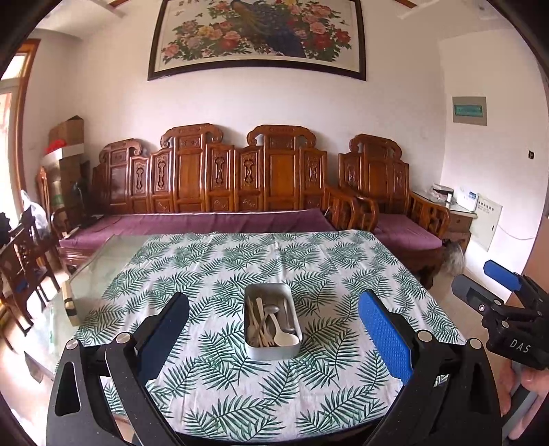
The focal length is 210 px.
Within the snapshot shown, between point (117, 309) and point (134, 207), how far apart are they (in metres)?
1.315

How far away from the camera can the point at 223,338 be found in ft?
1.464

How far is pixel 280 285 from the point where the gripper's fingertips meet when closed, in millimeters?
444

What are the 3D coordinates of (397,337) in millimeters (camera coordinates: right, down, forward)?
(53, 45, 72)

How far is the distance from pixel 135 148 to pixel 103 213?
658mm

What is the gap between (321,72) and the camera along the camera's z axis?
4.191ft

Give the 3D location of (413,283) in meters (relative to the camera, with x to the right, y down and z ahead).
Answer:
(0.501, 0.179, 0.624)

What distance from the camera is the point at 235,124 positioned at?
4.687ft

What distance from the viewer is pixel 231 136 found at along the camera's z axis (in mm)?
1463

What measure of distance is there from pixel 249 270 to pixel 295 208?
38.22 inches

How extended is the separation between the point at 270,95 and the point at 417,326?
64.60 inches

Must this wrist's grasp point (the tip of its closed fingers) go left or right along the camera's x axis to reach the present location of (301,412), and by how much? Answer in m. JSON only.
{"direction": "right", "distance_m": 0.051}

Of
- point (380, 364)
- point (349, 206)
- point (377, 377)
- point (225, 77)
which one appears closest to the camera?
point (377, 377)

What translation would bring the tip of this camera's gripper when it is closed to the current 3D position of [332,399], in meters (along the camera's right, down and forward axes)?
(0.113, 0.286, 0.174)

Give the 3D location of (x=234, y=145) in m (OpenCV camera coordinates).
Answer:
(-0.300, -0.664, 1.484)

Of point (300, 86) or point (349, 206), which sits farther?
point (300, 86)

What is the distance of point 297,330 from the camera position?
43.2 cm

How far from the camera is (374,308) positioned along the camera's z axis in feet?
0.316

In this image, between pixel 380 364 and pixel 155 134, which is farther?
pixel 155 134

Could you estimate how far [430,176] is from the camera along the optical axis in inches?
65.13

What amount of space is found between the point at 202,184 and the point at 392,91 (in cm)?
182.4

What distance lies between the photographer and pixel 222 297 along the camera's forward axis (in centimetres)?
57.2

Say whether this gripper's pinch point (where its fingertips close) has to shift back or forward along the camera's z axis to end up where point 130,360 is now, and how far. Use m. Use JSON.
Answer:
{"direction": "back", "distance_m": 0.074}

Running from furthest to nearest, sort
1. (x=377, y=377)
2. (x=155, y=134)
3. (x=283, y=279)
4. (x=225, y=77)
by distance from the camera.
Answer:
1. (x=155, y=134)
2. (x=225, y=77)
3. (x=283, y=279)
4. (x=377, y=377)

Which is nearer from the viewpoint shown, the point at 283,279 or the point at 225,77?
the point at 283,279

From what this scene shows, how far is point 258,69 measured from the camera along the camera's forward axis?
1254 millimetres

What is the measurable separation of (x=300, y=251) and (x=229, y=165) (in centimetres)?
97.9
